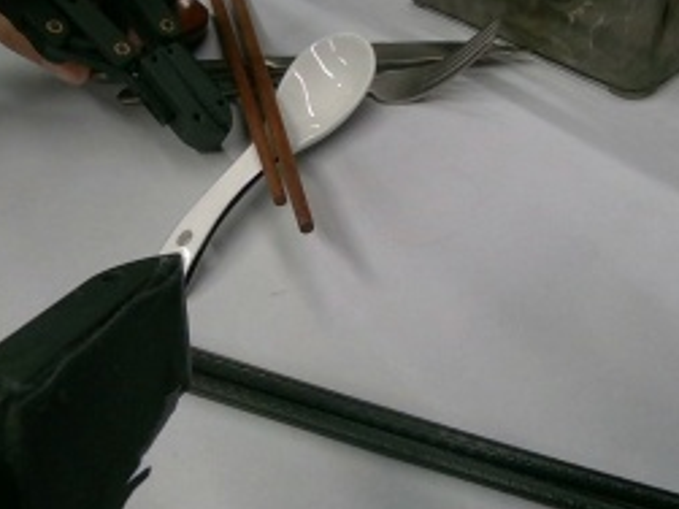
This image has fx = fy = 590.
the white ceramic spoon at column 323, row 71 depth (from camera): 10 in
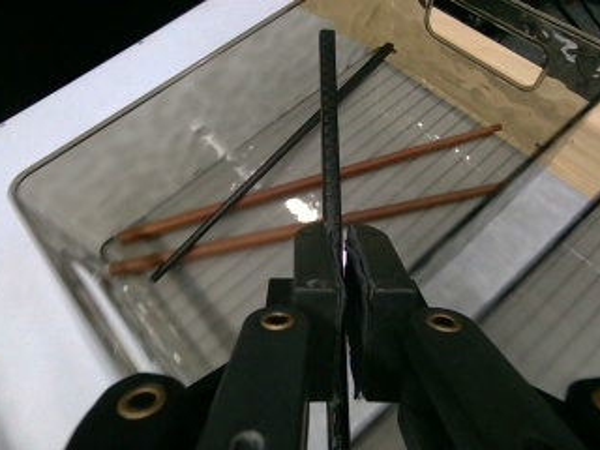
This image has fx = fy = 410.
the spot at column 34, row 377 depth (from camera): 9 in
